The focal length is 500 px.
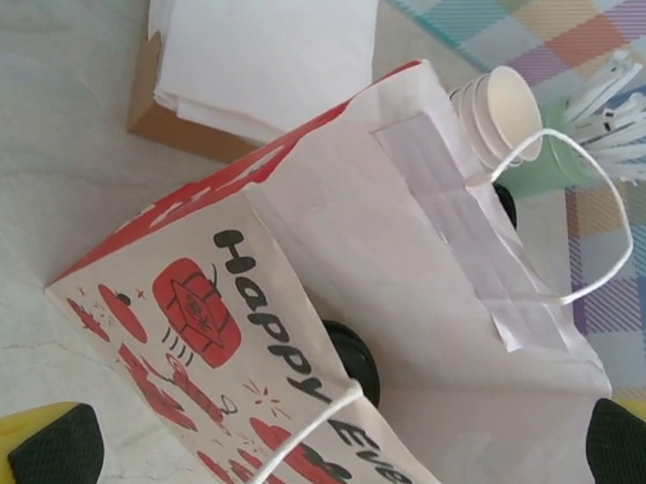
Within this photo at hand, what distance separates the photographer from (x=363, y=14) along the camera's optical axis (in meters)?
0.501

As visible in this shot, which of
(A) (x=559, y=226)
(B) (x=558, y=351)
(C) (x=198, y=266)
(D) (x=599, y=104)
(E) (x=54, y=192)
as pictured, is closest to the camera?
(C) (x=198, y=266)

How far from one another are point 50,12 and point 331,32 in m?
0.233

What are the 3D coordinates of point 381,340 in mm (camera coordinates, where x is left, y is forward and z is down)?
(-40, 346, 68)

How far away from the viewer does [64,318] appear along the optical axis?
0.344m

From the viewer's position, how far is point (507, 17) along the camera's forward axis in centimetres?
69.1

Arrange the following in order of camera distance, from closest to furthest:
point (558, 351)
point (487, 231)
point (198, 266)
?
point (198, 266)
point (487, 231)
point (558, 351)

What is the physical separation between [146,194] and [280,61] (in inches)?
6.17

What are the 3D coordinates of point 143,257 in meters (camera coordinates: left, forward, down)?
(0.073, 0.207, 0.006)

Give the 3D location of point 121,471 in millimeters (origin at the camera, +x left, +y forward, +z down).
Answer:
(138, 348, 158)

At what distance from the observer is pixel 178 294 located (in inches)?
8.02

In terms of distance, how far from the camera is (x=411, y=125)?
0.226 m

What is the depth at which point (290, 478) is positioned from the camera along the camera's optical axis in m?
0.263

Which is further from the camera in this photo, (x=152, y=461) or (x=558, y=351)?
(x=152, y=461)

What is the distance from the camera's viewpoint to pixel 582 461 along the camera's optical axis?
0.833 ft

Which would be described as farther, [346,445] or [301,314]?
[346,445]

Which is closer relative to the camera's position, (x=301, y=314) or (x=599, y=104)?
(x=301, y=314)

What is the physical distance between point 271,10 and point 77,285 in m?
0.279

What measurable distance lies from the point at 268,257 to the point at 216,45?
29.8 cm

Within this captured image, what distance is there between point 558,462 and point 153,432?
0.270m

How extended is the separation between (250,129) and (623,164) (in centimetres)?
44.2

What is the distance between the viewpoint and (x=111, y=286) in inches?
9.82

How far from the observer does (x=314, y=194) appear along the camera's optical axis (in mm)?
293
